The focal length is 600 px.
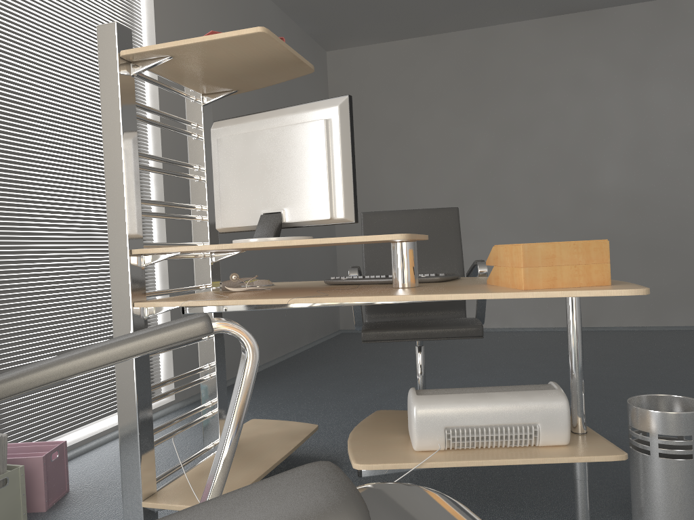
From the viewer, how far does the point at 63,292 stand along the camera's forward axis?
9.09 feet

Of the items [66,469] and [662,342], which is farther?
[662,342]

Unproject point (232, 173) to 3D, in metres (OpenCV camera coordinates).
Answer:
(-0.36, -0.27, 1.91)

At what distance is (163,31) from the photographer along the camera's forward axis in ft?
11.5

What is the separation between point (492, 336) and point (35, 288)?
13.3 feet

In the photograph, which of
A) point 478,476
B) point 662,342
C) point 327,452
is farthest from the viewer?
point 662,342

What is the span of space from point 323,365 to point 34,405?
2.31 metres

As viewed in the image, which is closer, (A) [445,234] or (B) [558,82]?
(A) [445,234]

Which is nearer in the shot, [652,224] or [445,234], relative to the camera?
[445,234]

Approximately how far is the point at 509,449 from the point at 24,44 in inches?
100

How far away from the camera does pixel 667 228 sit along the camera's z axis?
5.46 metres

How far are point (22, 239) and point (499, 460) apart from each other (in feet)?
6.95

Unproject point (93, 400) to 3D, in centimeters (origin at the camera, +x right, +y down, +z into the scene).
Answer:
(-123, 68, 292)

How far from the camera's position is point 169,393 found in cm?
199

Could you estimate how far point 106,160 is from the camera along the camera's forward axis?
1798 mm

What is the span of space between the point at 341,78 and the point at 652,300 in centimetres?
376

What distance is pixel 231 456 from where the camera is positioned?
656mm

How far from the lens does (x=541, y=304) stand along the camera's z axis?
19.0 feet

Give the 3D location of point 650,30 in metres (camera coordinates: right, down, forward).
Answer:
(2.75, -2.09, 5.46)

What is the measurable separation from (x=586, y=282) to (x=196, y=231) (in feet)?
4.55

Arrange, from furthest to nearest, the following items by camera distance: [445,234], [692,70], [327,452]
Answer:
[692,70] > [445,234] > [327,452]

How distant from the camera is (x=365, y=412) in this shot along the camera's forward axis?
10.4 feet

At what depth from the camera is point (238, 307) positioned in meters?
1.75
